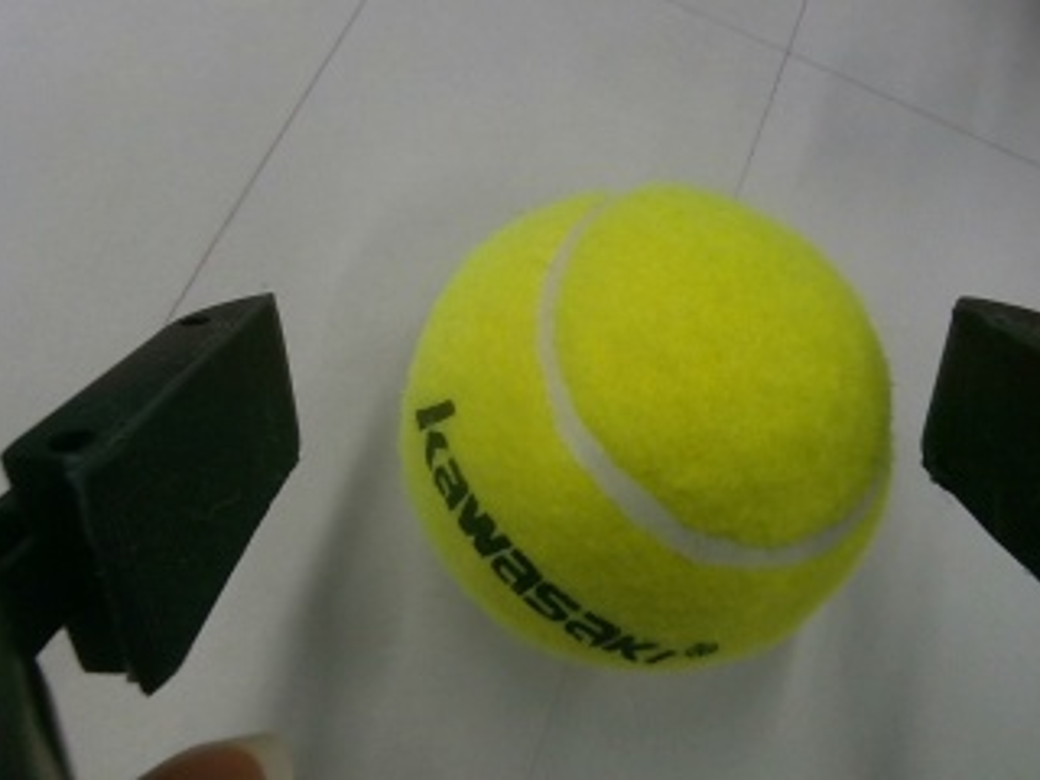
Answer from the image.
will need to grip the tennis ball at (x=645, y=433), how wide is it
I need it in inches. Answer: 2.4 in.
